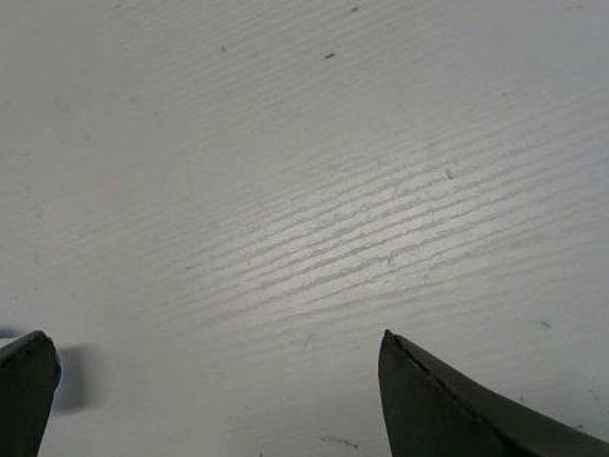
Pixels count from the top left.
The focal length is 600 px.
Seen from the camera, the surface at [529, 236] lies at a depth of 23 cm.
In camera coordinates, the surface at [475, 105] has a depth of 24 cm.
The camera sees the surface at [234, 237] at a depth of 26 cm.
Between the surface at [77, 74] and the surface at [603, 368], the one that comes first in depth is the surface at [603, 368].
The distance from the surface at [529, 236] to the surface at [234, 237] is 12 cm.
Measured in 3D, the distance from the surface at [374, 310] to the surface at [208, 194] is 9 cm.
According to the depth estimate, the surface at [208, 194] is 27 cm from the camera.
